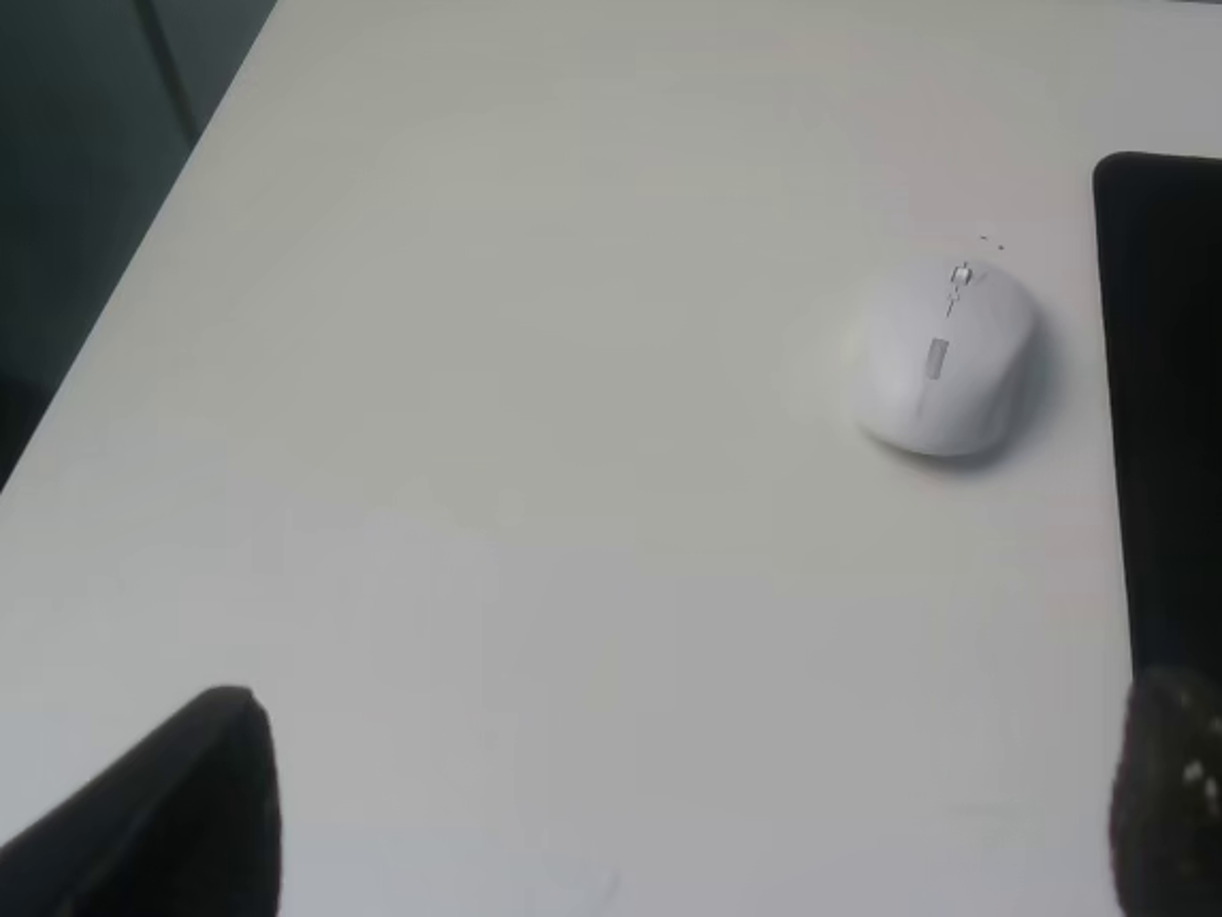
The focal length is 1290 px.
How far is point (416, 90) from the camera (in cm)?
60.7
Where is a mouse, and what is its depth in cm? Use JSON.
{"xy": [945, 361], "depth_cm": 46.5}
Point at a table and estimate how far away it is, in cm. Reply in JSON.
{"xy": [489, 429], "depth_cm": 47.8}
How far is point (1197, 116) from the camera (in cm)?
59.6
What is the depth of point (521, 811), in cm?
38.6
